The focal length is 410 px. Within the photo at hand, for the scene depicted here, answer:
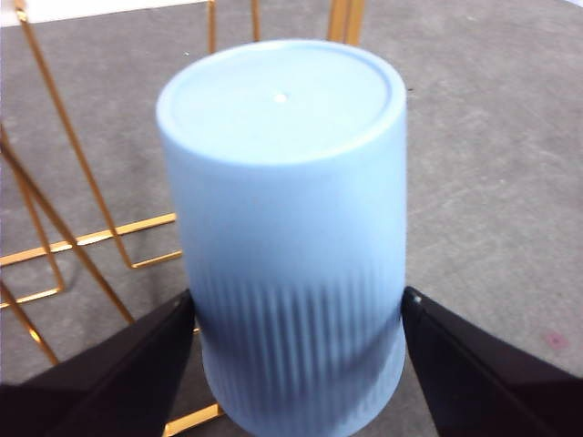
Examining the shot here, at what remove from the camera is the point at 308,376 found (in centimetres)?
10.8

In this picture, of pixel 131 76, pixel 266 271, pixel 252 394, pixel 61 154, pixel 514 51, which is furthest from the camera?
pixel 514 51

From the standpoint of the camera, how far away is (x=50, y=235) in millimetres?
258

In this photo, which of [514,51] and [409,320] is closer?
[409,320]

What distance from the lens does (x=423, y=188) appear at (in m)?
0.31

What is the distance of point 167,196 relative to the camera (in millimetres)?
286

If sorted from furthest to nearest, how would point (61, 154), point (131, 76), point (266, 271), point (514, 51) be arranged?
point (514, 51), point (131, 76), point (61, 154), point (266, 271)

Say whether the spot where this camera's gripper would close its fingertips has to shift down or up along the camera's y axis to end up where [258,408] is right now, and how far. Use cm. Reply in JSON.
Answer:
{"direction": "down", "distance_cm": 2.6}

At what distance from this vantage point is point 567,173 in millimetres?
326

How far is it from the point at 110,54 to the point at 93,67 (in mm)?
30

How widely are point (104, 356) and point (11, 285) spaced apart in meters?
0.19

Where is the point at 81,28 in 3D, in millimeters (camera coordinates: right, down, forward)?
(-242, -213, 463)

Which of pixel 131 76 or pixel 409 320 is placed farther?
pixel 131 76

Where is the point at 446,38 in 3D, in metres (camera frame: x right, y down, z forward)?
(0.175, -0.213, 0.491)

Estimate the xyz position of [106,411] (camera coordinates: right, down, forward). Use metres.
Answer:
(-0.038, 0.038, 0.081)

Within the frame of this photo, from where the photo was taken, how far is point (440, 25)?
1.701ft

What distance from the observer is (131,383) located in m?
0.09

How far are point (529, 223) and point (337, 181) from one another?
25.3 cm

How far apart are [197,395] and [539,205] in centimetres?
26.1

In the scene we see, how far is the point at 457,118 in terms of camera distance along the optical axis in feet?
1.22

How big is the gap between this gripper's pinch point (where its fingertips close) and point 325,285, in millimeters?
40

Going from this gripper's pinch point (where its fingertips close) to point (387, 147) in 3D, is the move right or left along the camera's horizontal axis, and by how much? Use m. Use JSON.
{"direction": "right", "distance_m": 0.019}

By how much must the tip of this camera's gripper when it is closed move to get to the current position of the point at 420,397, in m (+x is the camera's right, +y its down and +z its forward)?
(0.059, 0.060, 0.068)

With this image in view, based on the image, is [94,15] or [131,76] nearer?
[131,76]

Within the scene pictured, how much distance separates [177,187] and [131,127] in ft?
0.91

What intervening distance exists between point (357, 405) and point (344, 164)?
0.244ft

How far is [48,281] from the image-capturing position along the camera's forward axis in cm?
23.5
